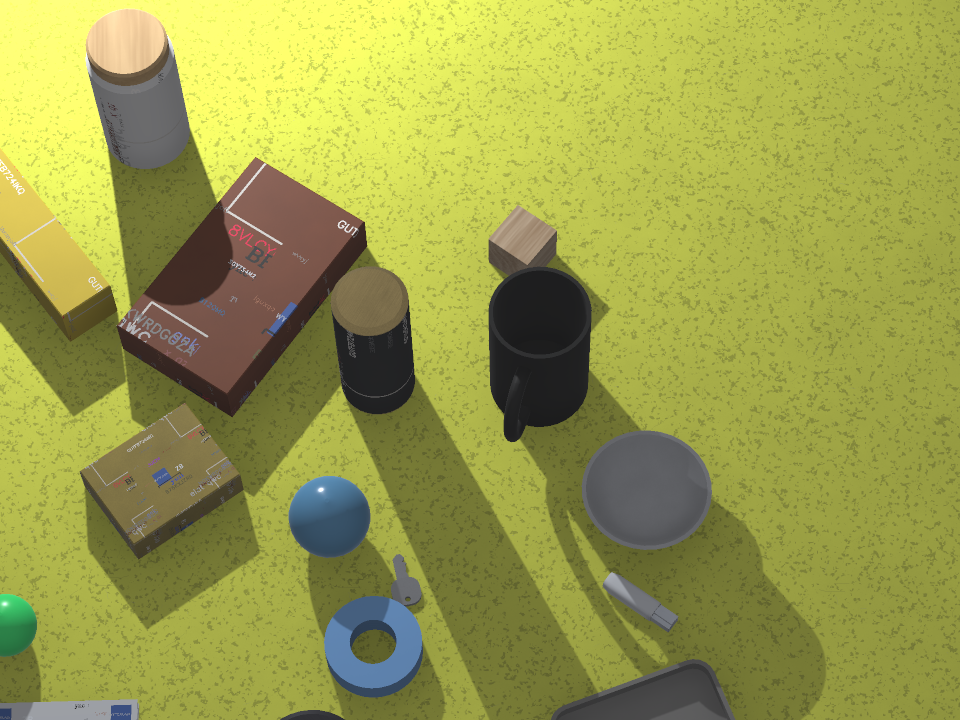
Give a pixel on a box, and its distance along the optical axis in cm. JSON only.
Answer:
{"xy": [161, 480], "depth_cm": 193.5}

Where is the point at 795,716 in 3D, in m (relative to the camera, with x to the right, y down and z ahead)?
(0.215, 0.242, 1.882)

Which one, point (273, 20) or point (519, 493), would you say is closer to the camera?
point (519, 493)

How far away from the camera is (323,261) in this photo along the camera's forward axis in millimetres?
1998

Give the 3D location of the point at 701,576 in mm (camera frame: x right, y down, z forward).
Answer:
(154, 151, 1928)

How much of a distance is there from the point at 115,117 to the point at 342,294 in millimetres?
254

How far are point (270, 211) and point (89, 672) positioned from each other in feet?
1.187

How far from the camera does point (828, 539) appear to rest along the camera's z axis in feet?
6.360

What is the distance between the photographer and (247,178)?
2.029 metres

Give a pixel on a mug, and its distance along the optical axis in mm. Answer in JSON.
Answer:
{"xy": [540, 328], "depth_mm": 1990}

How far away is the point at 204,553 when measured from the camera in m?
1.940

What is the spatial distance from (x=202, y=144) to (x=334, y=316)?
0.274 metres

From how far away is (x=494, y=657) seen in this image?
6.244ft

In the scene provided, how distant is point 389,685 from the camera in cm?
187.6

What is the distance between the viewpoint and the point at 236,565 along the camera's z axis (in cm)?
193.6

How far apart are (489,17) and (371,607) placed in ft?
1.640

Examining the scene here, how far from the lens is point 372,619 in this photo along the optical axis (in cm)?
189.6

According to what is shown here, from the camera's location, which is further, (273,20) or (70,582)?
(273,20)
